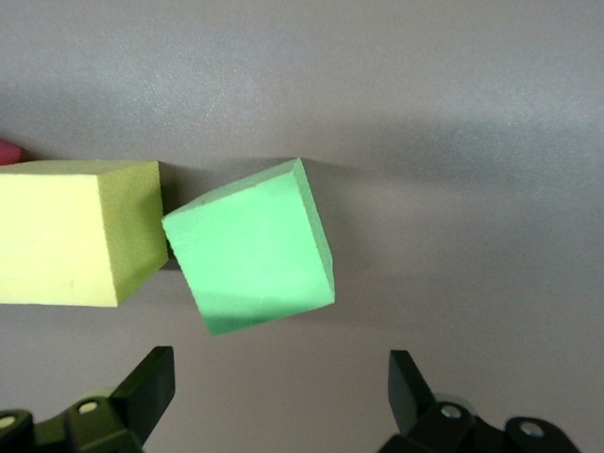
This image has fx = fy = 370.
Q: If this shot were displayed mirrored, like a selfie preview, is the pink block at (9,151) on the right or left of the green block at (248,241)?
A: Right
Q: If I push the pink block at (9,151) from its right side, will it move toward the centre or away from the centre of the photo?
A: Away from the centre
